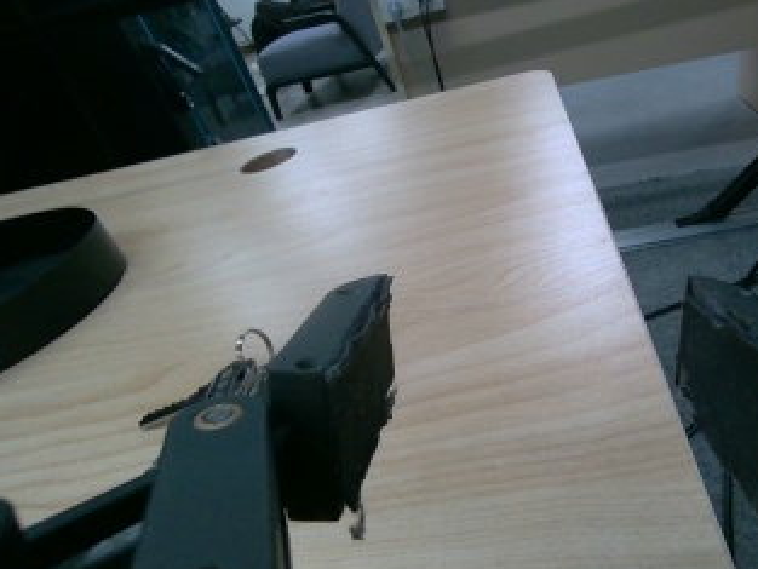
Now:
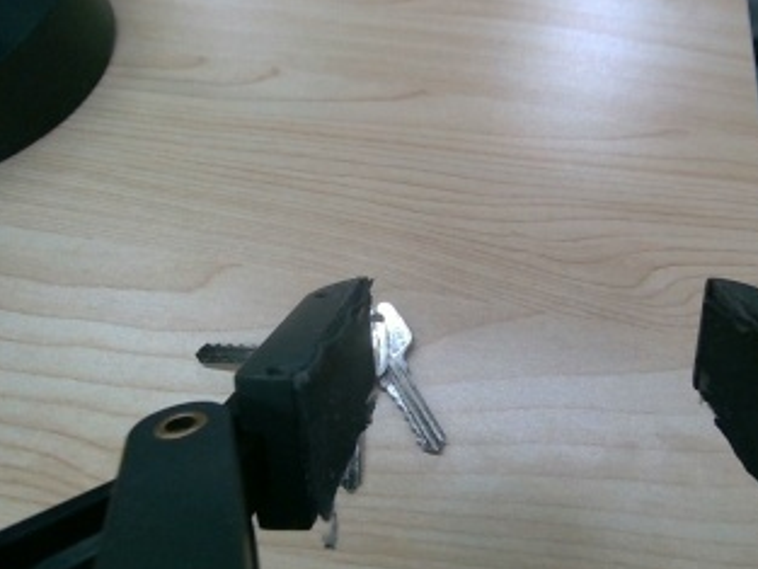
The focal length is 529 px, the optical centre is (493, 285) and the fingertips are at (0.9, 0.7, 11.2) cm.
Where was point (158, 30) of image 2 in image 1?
[153, 261]
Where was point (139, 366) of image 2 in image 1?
[94, 445]
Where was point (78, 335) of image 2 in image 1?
[51, 439]
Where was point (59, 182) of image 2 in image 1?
[64, 356]
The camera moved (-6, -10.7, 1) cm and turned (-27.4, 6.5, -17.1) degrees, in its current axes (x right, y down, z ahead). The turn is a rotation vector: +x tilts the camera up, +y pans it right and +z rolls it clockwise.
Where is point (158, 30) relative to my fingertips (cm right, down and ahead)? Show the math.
Match in image 1: (153, 261)
Lens distortion: small
Without the rotation = (153, 261) rotated by (27.4, -6.5, 17.1) degrees = (45, -189)
Parallax in y = -189 - 30 = -219 px
Pixels from centre = -189 - 285 = -474 px
Depth = (focal length * move down - pixels from centre * move ahead) / parallax = (529 * (-10.7) - (-474) * 1) / (-219) = (-5660.3 - (-474)) / (-219) = -5186.3 / (-219) = 23.7 cm
Right of the camera: about -15.2 cm
Down from the camera: about -11.6 cm
From the fingertips = (right, down, depth) - fingertips = (-15.2, -11.6, 23.7) - (0.9, 0.7, 11.2) = (-16.1, -12.3, 12.5) cm
Between the fingers? no
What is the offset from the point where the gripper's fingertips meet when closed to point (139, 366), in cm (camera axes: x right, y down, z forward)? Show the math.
Match in image 1: (94, 445)
Lens distortion: small
Without the rotation = (94, 445) rotated by (27.4, -6.5, 17.1) degrees = (-16, 41)
Parallax in y = 41 - 366 = -325 px
Pixels from centre = 41 - 285 = -244 px
Depth = (focal length * move down - pixels from centre * move ahead) / parallax = (529 * (-10.7) - (-244) * 1) / (-325) = (-5660.3 - (-244)) / (-325) = -5416.3 / (-325) = 16.7 cm
Right of the camera = (x - centre x) * depth / focal length = (139 - 493) * 16.7 / 529 = -11.2 cm
Down from the camera = (y - centre y) * depth / focal length = (366 - 285) * 16.7 / 529 = 2.6 cm
From the fingertips = (right, down, depth) - fingertips = (-11.2, 2.6, 16.7) - (0.9, 0.7, 11.2) = (-12.1, 1.9, 5.5) cm
Between the fingers? no
